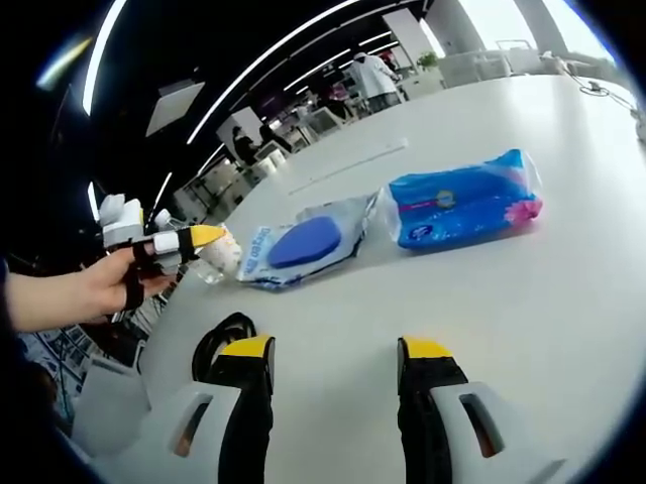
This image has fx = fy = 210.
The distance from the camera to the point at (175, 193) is 3986mm.
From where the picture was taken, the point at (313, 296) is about 200mm away.
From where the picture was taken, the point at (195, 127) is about 3521mm away.
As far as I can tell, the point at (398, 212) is 187mm from the camera.
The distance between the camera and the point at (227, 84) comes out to 2896mm.
